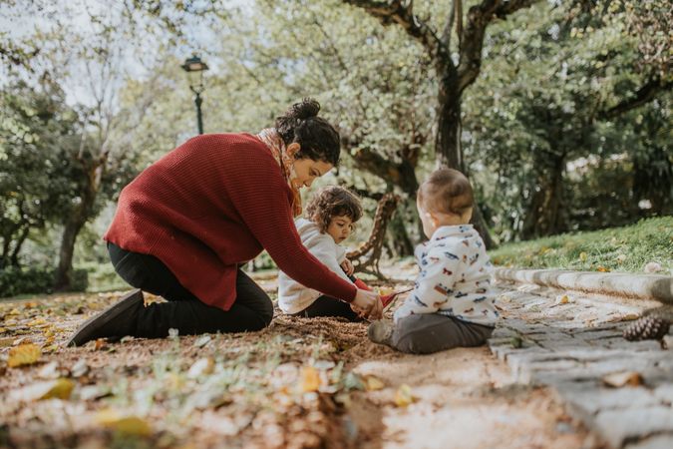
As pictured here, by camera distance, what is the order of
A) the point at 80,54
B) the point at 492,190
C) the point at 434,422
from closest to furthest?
the point at 434,422
the point at 80,54
the point at 492,190

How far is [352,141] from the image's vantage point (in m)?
13.0

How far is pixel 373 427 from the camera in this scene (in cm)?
172

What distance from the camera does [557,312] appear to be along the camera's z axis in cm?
364

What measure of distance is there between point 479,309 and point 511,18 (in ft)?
41.4

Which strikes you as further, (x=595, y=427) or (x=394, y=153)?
(x=394, y=153)

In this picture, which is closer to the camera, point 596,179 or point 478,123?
point 478,123

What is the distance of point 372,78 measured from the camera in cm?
1240

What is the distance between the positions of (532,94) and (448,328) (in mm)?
12861

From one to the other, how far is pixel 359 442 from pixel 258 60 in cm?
1429

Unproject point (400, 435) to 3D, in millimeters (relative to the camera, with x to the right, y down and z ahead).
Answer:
(213, 704, 1628)

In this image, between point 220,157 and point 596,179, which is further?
point 596,179

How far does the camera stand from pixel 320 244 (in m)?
3.95

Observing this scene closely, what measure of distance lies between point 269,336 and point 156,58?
14126 millimetres

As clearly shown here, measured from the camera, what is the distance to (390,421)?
5.79 feet

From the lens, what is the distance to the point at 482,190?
17.6 metres

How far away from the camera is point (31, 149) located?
1589cm

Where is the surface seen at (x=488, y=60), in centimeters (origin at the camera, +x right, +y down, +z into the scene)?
(395, -427, 1270)

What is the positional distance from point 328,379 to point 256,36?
14.1 metres

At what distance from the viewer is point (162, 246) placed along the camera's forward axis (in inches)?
115

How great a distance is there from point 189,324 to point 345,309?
4.43ft

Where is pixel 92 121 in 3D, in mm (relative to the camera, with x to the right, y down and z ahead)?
(-8281, -3498, 16531)

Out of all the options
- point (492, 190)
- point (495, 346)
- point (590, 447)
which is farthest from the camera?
point (492, 190)
